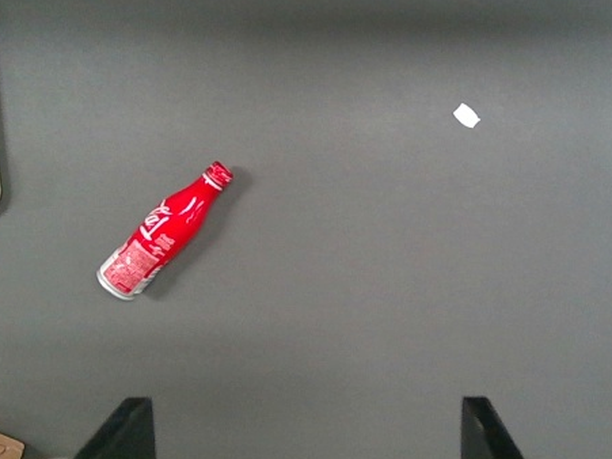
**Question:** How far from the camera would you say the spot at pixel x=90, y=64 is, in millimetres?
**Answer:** approx. 590 millimetres

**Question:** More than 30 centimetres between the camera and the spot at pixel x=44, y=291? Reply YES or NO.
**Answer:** YES

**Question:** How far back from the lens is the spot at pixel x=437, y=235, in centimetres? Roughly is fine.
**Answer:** approx. 59 centimetres

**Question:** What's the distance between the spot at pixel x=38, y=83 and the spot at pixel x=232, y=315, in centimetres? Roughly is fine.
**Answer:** approx. 33 centimetres

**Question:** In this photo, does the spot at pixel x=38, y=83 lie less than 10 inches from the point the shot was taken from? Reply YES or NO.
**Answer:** NO

